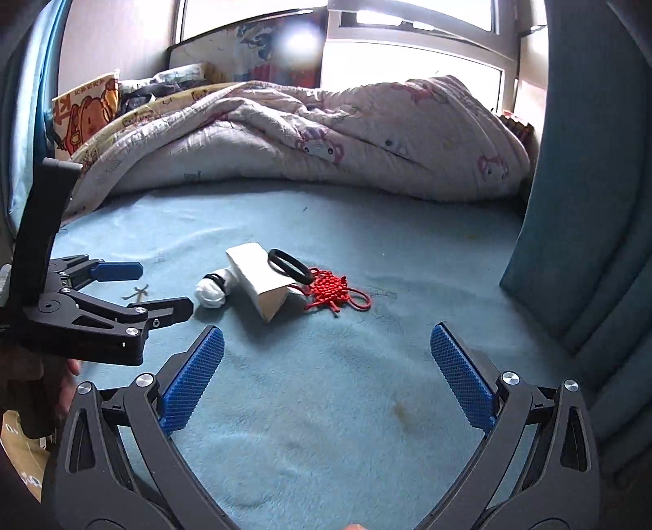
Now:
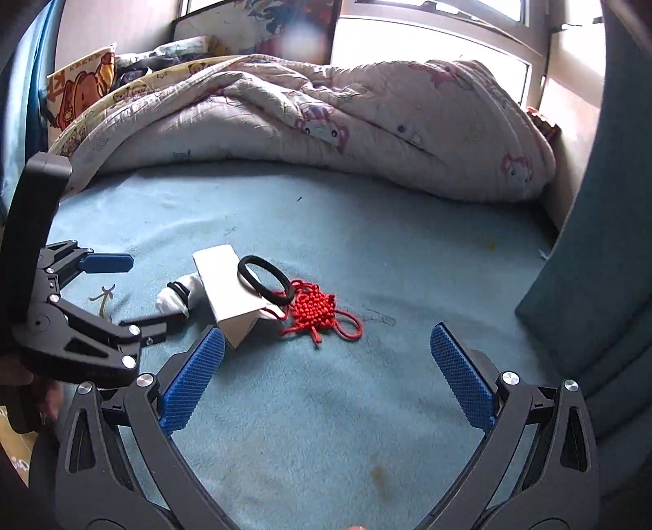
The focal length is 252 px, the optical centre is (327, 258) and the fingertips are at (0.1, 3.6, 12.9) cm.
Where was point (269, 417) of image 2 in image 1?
[303, 372]
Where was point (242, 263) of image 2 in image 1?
[271, 254]
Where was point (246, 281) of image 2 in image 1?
[276, 265]
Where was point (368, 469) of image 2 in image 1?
[391, 406]
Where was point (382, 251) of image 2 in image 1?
[381, 245]
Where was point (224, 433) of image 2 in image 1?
[265, 390]
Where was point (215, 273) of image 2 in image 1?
[249, 262]
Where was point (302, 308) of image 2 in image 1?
[321, 288]
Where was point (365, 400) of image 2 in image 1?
[380, 353]
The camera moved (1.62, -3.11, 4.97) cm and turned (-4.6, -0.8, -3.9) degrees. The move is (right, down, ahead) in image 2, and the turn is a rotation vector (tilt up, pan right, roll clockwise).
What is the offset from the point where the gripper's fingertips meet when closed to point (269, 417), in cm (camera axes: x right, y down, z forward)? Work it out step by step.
In image 1: (303, 372)
Lens distortion: too large to triangulate
Depth ≈ 13.5 cm
Right of the camera ≈ -3.7 cm
Down from the camera ≈ 10.2 cm
From the fingertips = (right, down, depth) - fingertips = (-3.7, 10.2, 13.5) - (0.1, 3.6, 12.9) = (-3.8, 6.6, 0.6) cm
If I closed now, would that point be between the fingertips? no
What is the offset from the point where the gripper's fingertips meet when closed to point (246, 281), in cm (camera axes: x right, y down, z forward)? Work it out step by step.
In image 1: (276, 265)
Lens distortion: small
Corrected for the turn = (276, 265) rotated by (4.6, 0.8, 3.9) degrees = (280, 241)
Parallax in y = 241 - 281 = -40 px
Pixels from centre = 241 - 258 = -17 px
Depth = (focal length × move down - pixels from centre × move ahead) / parallax = (252 × (-3.11) - (-17) × 4.97) / (-40) = (-783.72 - (-84.49)) / (-40) = -699.23 / (-40) = 17.5 cm
Right of the camera ≈ -5.8 cm
Down from the camera ≈ 1.6 cm
From the fingertips = (right, down, depth) - fingertips = (-5.8, 1.6, 17.5) - (0.1, 3.6, 12.9) = (-5.9, -2.0, 4.6) cm
If I closed now, would that point be between the fingertips? no
